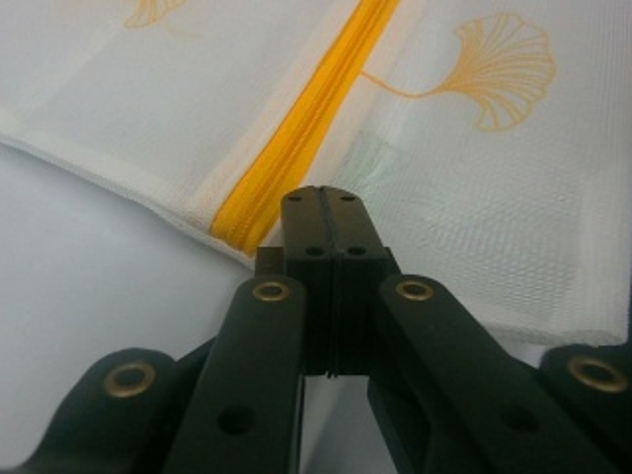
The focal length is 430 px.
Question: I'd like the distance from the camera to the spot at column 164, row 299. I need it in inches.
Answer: 4.0 inches

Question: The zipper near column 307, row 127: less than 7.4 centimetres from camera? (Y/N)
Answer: N

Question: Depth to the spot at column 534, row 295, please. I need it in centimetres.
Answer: 10.0 centimetres

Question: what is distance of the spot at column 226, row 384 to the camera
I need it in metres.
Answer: 0.053 metres

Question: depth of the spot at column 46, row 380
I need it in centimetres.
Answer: 9.1 centimetres

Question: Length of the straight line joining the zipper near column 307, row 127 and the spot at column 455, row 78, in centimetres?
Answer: 5.4 centimetres

